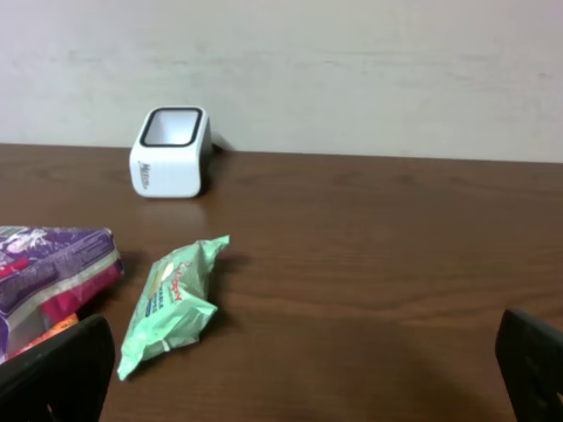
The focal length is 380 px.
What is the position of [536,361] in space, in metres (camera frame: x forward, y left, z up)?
(0.078, -0.055, -0.032)

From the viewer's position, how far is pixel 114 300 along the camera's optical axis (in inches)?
13.33

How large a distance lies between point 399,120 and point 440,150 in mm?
81

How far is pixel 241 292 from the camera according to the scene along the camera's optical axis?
0.34 meters

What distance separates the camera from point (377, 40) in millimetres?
503

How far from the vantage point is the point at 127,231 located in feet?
1.42

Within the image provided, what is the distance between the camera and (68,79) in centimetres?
59.5

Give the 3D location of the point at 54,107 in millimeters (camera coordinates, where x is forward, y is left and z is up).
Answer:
(624, 363, 167)

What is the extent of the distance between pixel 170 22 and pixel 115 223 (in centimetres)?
29.1

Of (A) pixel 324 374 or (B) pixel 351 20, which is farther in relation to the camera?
(B) pixel 351 20

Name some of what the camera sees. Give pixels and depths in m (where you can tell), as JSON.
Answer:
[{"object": "small packet", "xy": [54, 331]}, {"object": "scanner", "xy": [170, 154], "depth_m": 0.461}, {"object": "large packet", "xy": [15, 281], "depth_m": 0.260}, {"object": "wall", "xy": [397, 70], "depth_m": 0.517}, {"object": "table", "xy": [455, 258], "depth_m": 0.366}, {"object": "pouch", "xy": [176, 304], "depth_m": 0.268}]

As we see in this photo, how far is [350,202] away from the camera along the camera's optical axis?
1.538 ft

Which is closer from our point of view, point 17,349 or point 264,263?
point 17,349

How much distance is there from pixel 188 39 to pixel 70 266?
1.228ft

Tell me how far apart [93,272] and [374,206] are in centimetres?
30.5

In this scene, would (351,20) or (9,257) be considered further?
(351,20)

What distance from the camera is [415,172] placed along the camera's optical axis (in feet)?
1.74

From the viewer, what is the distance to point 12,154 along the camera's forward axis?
2.094 ft
